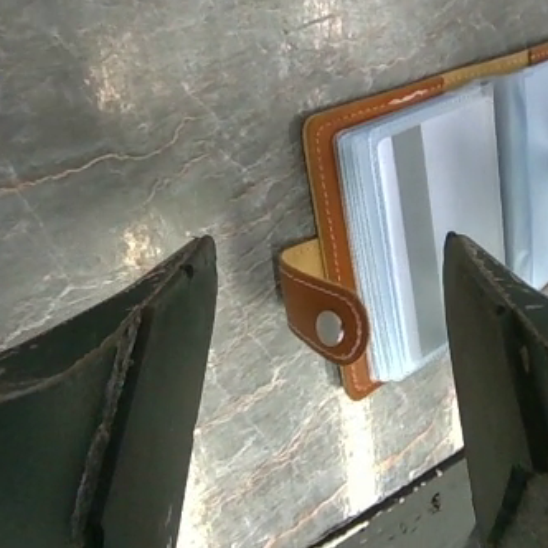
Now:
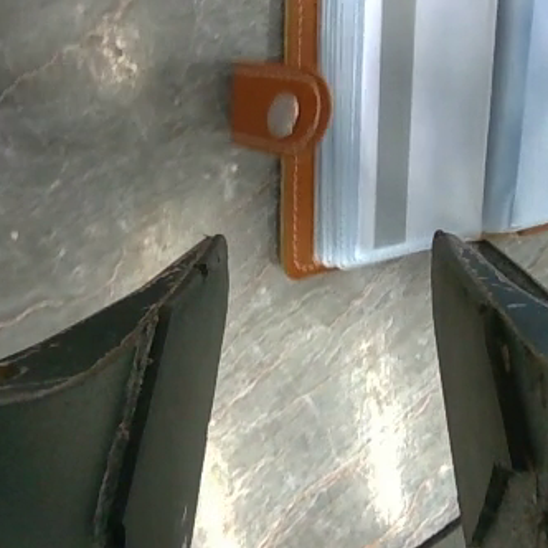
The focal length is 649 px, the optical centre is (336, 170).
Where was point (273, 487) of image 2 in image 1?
[308, 381]
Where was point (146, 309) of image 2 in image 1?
on the gripper
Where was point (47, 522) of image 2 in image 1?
on the gripper
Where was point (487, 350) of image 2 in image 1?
on the gripper
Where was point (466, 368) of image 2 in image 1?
on the gripper
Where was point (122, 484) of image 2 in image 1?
on the gripper
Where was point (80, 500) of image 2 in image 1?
on the gripper
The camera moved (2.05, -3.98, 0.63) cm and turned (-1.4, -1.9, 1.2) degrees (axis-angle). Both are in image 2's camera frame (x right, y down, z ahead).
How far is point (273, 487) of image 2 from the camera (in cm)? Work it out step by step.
Same point in image 1: (308, 381)
Lens distortion: small
With the camera's turn undone = (308, 381) rotated by (1.4, 1.9, -1.2) degrees = (334, 364)
Disparity in y = 364 - 487 = -123 px
Pixels from centre = 364 - 170 = 194 px
Depth = (focal length * move down - pixels from centre * move ahead) / disparity = (649 * (-3.98) - 194 * 0.63) / (-123) = (-2583.02 - 122.22) / (-123) = -2705.24 / (-123) = 22.0 cm
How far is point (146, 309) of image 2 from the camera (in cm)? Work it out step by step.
Same point in image 1: it moves with the camera, so can't triangulate
Depth: about 10.0 cm
